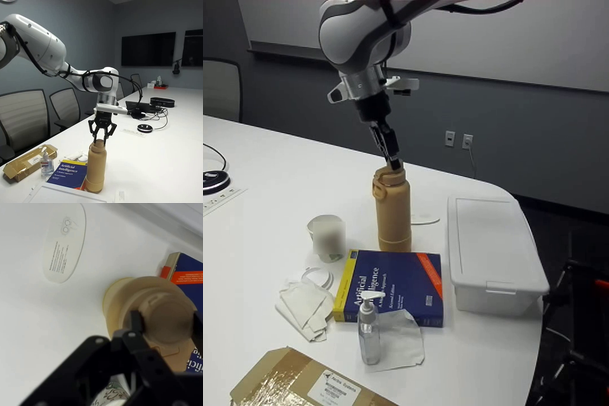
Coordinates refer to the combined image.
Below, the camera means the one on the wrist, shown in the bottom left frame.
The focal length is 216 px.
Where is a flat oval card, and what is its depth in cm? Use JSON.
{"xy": [64, 241], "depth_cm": 39.2}
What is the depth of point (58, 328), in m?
0.41
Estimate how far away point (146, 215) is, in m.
0.42
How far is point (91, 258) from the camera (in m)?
0.41
